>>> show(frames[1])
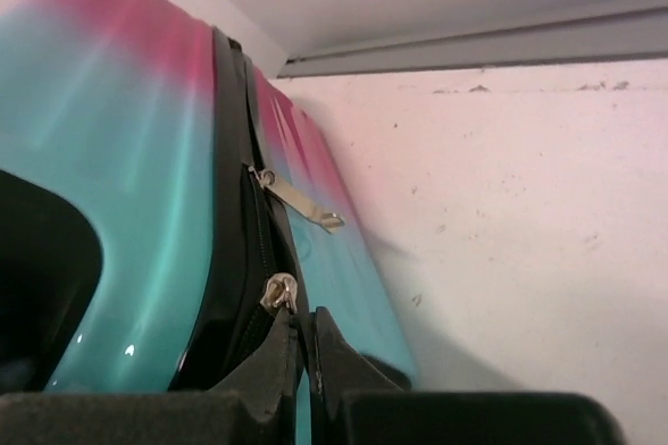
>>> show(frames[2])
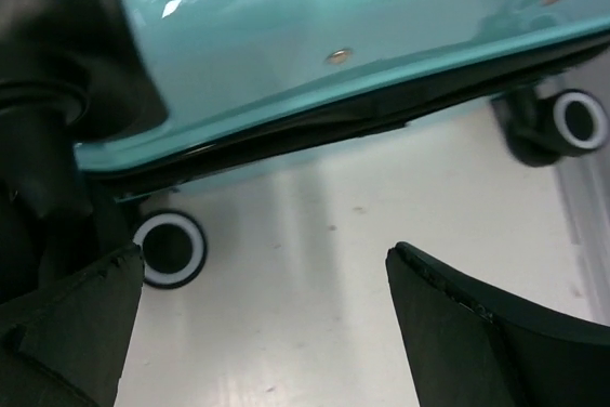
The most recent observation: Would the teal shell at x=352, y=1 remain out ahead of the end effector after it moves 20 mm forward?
Yes.
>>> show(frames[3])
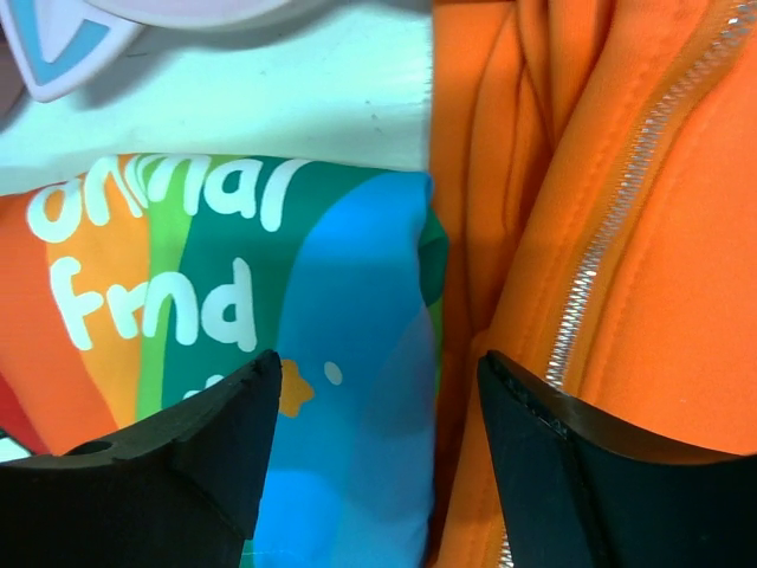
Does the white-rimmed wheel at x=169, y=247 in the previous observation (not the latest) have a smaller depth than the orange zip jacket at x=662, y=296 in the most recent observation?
No.
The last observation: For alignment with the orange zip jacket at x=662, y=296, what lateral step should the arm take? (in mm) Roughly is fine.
81 right
